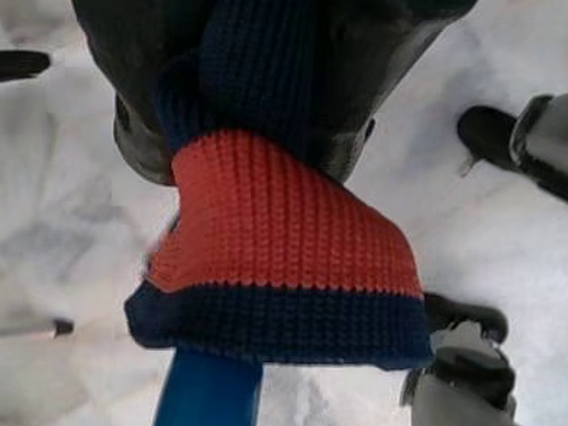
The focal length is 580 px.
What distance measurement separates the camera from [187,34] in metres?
0.063

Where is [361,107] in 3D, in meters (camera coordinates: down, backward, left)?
(-0.013, -0.074, -0.010)

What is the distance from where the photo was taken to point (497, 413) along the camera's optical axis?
0.419m

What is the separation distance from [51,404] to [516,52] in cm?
92.1

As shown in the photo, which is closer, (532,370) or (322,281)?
(322,281)

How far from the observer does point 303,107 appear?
0.065 metres

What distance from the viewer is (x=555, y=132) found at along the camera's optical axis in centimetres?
46.3

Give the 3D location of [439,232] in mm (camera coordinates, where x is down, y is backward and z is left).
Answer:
(29, -828, -217)

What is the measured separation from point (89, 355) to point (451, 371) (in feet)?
2.202

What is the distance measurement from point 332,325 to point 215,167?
2.0 cm

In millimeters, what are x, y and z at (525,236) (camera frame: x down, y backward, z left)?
(34, -812, -329)

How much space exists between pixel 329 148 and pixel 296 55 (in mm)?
21

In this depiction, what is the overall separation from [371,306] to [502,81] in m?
0.807

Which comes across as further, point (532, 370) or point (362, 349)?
point (532, 370)

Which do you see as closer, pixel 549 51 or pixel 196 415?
pixel 196 415

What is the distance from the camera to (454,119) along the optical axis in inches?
31.83

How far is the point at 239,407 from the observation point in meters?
0.063

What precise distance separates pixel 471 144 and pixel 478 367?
0.377m

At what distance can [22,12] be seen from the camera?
897 mm

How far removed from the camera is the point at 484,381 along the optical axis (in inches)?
18.93

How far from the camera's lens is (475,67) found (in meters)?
0.798
